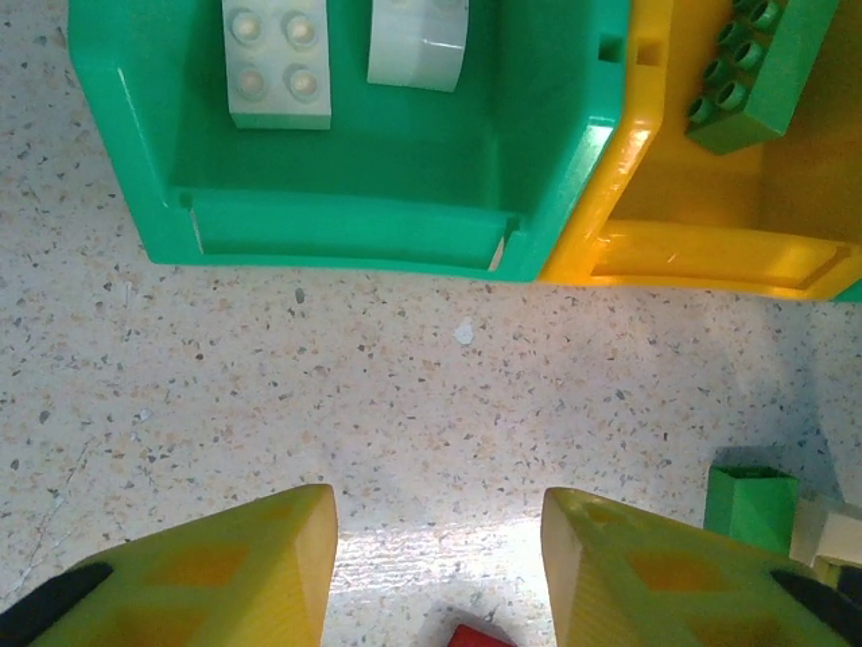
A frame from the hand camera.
required lateral move for the green lego at (771, 41): Right
sideways offset of the orange-yellow container at (761, 219) from fingertips: 13 cm to the right
axial distance tip to the green lego at (771, 41): 14 cm
